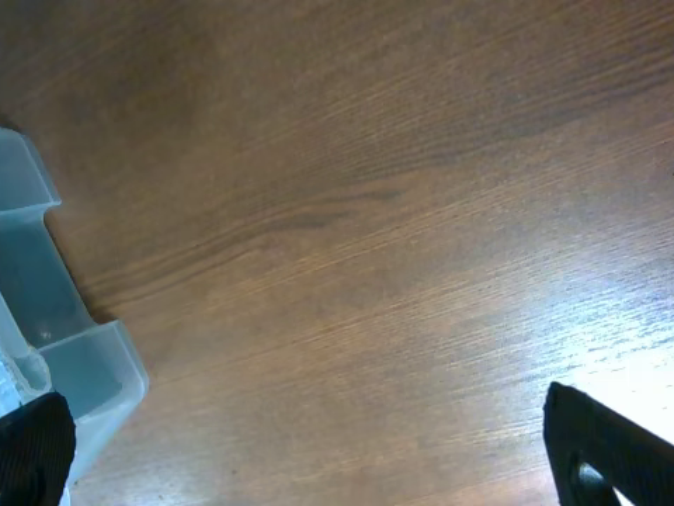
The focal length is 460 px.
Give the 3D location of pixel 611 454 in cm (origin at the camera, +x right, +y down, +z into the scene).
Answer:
(4.1, 3.0, 7.3)

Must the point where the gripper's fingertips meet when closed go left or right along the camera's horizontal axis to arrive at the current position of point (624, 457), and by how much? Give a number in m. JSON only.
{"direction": "right", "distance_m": 0.052}

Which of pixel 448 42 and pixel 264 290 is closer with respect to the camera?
pixel 448 42

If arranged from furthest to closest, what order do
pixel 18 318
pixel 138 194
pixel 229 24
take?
1. pixel 138 194
2. pixel 229 24
3. pixel 18 318

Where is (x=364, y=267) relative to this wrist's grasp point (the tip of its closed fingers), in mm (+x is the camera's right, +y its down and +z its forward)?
(29, -24, 233)

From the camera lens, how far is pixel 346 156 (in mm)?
316

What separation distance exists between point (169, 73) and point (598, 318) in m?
0.34

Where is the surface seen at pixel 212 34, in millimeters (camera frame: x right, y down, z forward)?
(-87, -154, 311)

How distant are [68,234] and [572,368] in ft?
1.27

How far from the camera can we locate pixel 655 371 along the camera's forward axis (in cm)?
32.0

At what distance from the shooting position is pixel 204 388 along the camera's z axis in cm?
35.6

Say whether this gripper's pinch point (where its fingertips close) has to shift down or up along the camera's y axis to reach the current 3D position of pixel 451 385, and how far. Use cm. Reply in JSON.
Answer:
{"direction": "down", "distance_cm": 6.0}

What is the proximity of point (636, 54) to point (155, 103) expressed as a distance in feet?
1.03

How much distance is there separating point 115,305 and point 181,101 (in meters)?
0.17

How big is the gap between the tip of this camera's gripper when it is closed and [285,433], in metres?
0.28

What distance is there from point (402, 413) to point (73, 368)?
9.34 inches

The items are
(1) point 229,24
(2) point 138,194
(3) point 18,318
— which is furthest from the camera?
(2) point 138,194

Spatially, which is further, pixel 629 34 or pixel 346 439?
pixel 346 439

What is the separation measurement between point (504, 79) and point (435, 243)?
11.2 centimetres

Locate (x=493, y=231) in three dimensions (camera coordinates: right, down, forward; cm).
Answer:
(10.3, -1.4, 31.5)

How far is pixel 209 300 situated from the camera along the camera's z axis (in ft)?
1.12

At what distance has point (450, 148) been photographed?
309 mm

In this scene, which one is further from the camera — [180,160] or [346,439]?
[346,439]

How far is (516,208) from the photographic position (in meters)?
0.31

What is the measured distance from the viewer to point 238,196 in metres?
0.33

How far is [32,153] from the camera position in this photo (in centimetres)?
33.7

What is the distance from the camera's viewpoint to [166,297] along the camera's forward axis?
0.35 m
